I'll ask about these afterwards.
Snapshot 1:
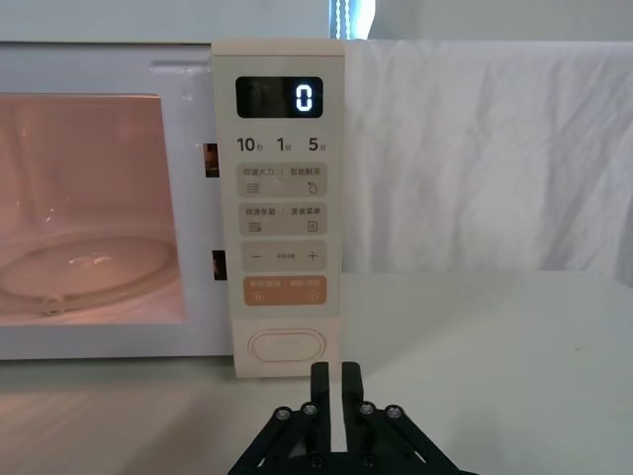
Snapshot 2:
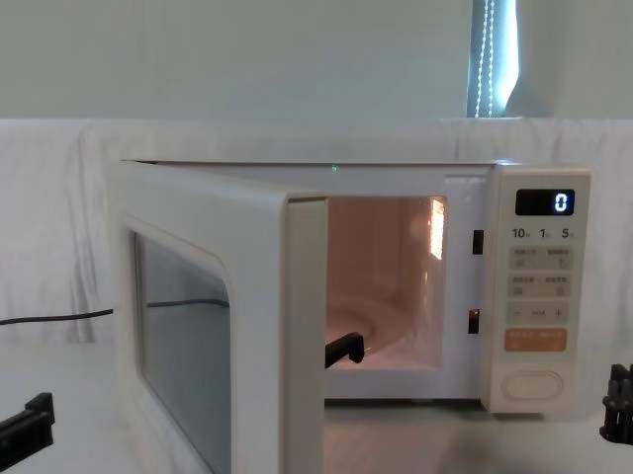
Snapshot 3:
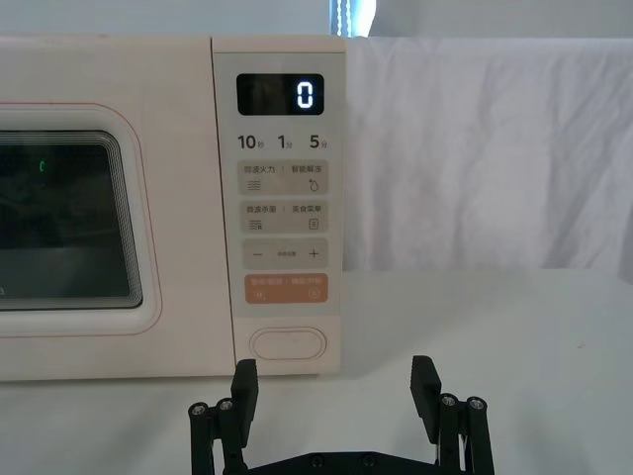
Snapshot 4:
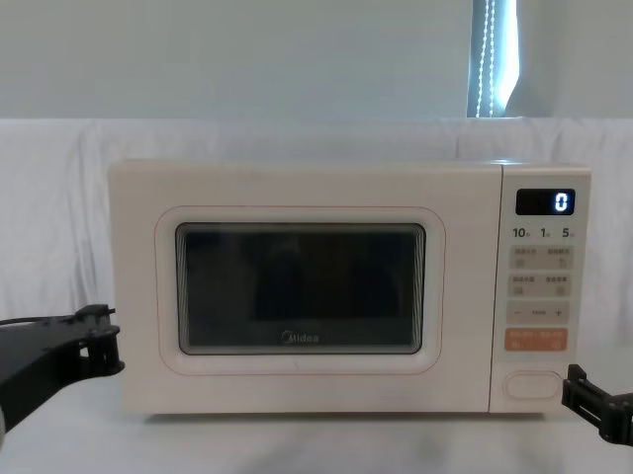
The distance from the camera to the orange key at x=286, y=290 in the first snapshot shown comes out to 10.9 inches.
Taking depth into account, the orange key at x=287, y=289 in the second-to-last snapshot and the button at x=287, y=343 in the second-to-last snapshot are 1.8 inches apart.
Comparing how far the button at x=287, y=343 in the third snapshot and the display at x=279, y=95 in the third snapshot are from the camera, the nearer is the display.
